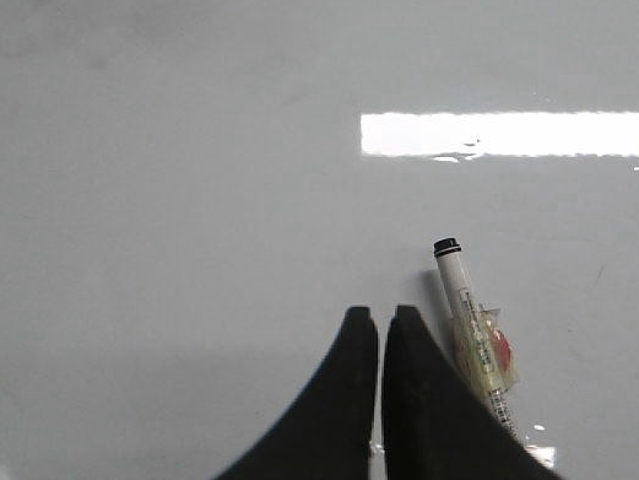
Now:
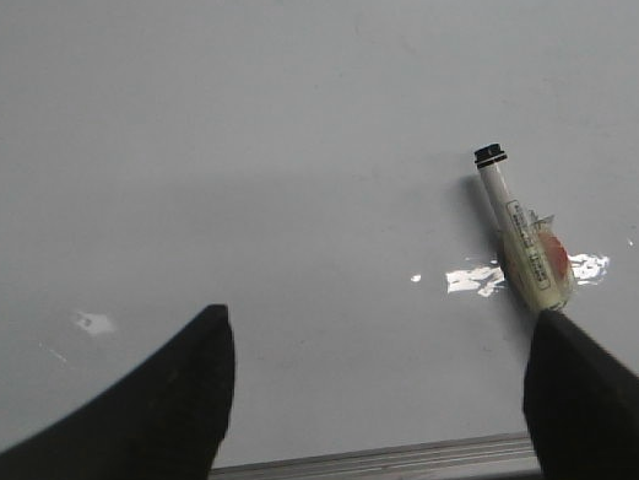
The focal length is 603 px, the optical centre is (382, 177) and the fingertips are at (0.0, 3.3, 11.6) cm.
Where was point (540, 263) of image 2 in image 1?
[485, 348]
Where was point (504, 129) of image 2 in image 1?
[460, 232]
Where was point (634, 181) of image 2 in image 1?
[570, 288]
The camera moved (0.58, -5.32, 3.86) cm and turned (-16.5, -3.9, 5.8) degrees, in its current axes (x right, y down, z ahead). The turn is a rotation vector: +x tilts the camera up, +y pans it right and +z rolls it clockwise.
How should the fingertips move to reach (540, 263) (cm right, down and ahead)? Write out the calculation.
Same point in image 1: (485, 348)
Lens distortion: small
With the camera's turn undone = (485, 348) rotated by (16.5, 3.9, -5.8) degrees = (531, 158)
Disparity in y = 158 - 263 = -105 px
Pixels from centre = 158 - 177 = -19 px
Depth = (focal length * move down - pixels from centre * move ahead) / disparity = (603 * (-5.32) - (-19) * 3.86) / (-105) = (-3207.96 - (-73.34)) / (-105) = -3134.62 / (-105) = 29.9 cm
Right of the camera = (x - centre x) * depth / focal length = (540 - 382) * 29.9 / 603 = 7.8 cm
Down from the camera = (y - centre y) * depth / focal length = (263 - 177) * 29.9 / 603 = 4.3 cm
Offset = (right, down, depth) - fingertips = (7.8, 4.3, 29.9) - (0.0, 3.3, 11.6) = (7.8, 1.0, 18.3) cm
Between the fingers? no
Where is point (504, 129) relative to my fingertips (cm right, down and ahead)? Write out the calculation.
Same point in image 1: (460, 232)
Lens distortion: small
With the camera's turn undone = (460, 232) rotated by (16.5, 3.9, -5.8) degrees = (500, 46)
Disparity in y = 46 - 129 = -83 px
Pixels from centre = 46 - 177 = -131 px
Depth = (focal length * move down - pixels from centre * move ahead) / disparity = (603 * (-5.32) - (-131) * 3.86) / (-83) = (-3207.96 - (-505.66)) / (-83) = -2702.3 / (-83) = 32.6 cm
Right of the camera = (x - centre x) * depth / focal length = (504 - 382) * 32.6 / 603 = 6.6 cm
Down from the camera = (y - centre y) * depth / focal length = (129 - 177) * 32.6 / 603 = -2.6 cm
Offset = (right, down, depth) - fingertips = (6.6, -2.6, 32.6) - (0.0, 3.3, 11.6) = (6.6, -5.9, 21.0) cm
Between the fingers? no
